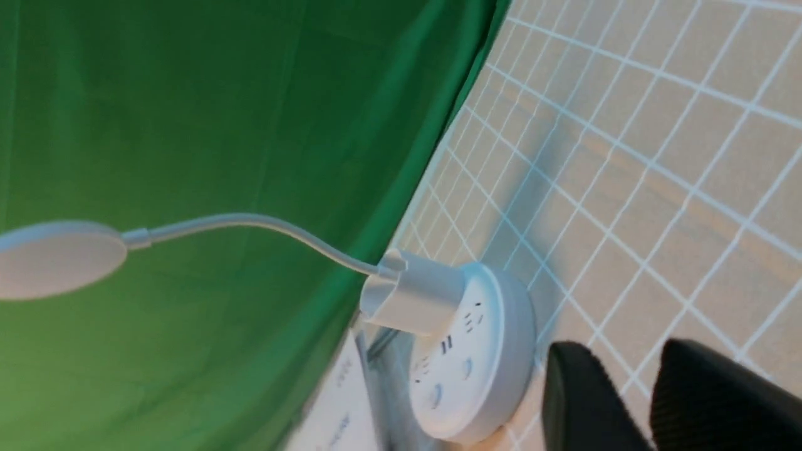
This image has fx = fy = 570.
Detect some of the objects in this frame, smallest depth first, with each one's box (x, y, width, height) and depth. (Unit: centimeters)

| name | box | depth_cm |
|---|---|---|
| white desk lamp | [0, 214, 534, 229] | 39.5 |
| green curtain | [0, 0, 508, 451] | 59.5 |

